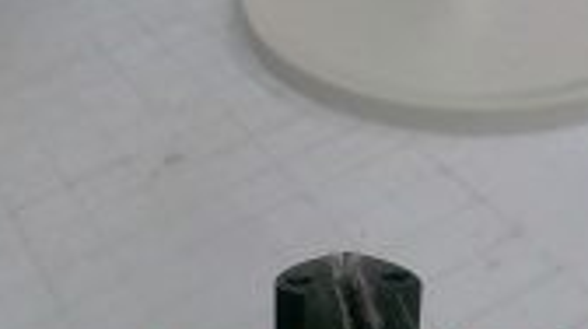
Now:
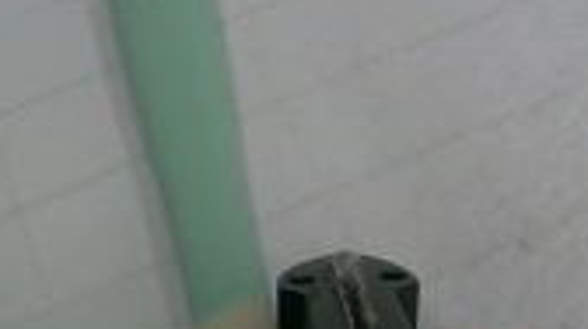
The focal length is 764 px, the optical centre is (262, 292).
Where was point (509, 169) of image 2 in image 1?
out of view
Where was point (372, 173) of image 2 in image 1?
out of view
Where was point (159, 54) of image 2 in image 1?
out of view
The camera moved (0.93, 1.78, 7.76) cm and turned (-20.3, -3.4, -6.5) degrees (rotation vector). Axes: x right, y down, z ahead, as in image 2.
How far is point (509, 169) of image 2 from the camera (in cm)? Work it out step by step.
Match in image 1: out of view, so can't triangulate
Depth ~ 12.1 cm
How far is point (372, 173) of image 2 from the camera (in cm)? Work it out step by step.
Match in image 1: out of view, so can't triangulate
Depth ~ 12.3 cm
